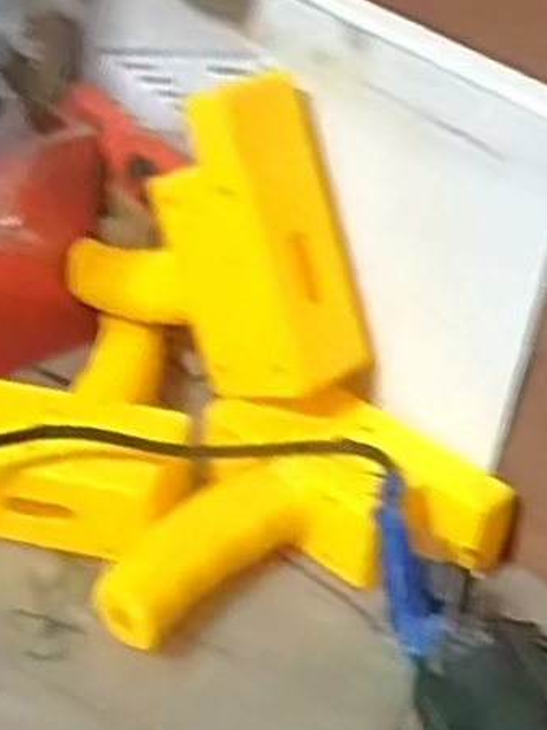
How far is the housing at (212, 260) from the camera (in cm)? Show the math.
Edge pixels: (254, 74), (254, 401)
Real size ≈ 14.4 cm
Size in pixels = 401 − 74 = 327 px
Focal length ≈ 1170 px
Distance = focal length × real size ÷ size in pixels = 1170 × 14.4 ÷ 327 = 51.5 cm
